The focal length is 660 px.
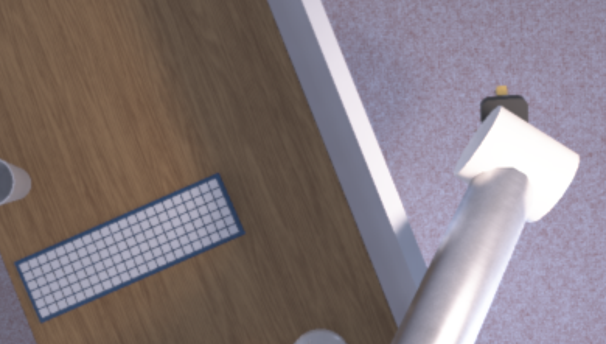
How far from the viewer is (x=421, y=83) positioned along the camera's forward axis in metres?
2.187

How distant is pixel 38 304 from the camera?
4.201ft

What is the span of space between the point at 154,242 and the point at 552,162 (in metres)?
0.816

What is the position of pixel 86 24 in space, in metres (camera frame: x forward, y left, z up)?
(1.322, 0.422, 0.286)

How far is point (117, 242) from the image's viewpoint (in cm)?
128.6

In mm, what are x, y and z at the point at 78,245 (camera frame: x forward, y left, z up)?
(1284, 433, -142)

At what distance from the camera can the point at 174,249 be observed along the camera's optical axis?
1282 mm

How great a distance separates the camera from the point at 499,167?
27.37 inches

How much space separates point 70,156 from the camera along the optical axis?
1.310m

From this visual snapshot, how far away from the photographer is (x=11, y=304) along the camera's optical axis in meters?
2.186

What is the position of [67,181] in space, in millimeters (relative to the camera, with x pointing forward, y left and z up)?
(1308, 459, -19)

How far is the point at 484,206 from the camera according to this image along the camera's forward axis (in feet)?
2.193

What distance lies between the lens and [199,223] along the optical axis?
1280 mm
